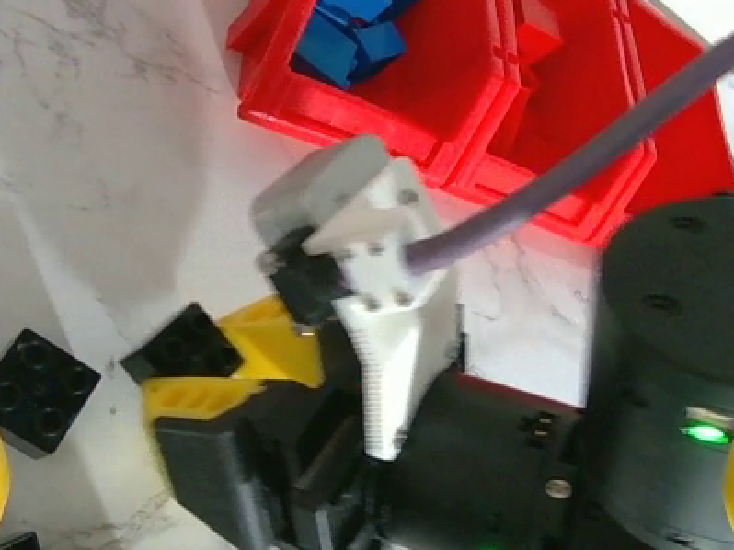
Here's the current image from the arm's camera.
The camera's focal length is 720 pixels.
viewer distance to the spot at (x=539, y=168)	46.8 cm
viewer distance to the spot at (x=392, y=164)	19.6 cm
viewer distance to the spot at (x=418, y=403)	21.4 cm
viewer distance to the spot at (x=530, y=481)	19.6 cm
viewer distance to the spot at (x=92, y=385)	25.3 cm
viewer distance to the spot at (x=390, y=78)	41.3 cm
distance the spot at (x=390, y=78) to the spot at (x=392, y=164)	23.3 cm
